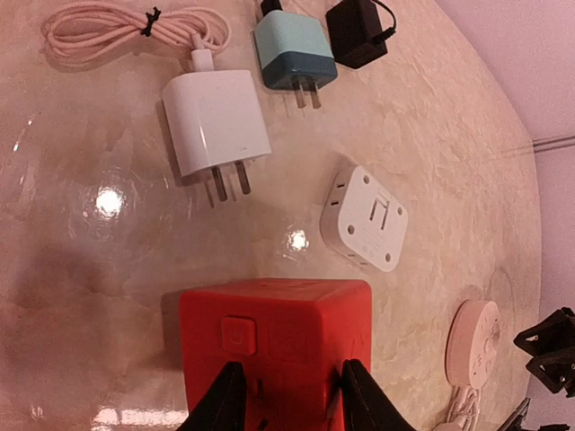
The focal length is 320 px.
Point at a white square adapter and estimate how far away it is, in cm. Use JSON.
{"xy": [364, 220], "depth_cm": 19.2}
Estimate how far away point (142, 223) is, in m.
0.132
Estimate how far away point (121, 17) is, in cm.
11.3
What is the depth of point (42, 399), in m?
0.093
